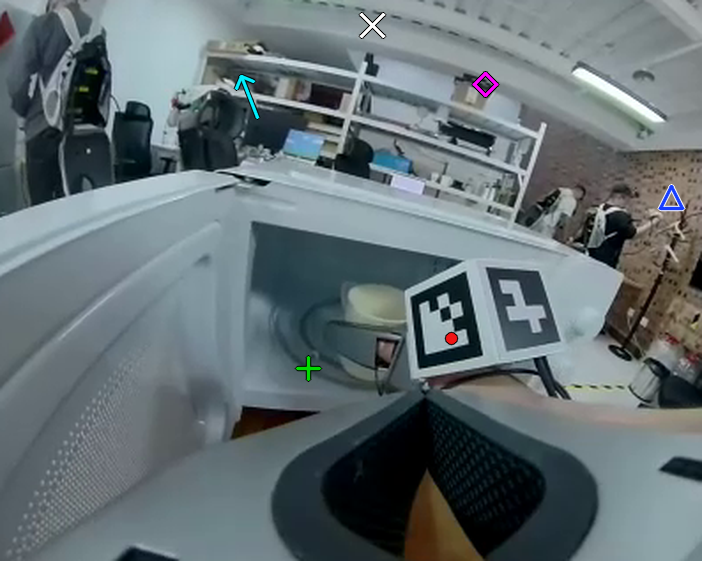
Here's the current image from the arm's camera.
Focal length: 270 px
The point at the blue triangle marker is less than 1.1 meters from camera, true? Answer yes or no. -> no
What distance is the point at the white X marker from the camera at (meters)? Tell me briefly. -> 2.36 meters from the camera.
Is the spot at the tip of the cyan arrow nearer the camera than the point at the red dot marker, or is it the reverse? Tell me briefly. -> Pretty sure it's the point at the red dot marker.
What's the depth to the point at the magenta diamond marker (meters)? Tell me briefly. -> The depth is 1.99 meters.
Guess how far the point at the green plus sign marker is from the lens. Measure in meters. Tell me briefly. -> It's about 0.31 meters away.
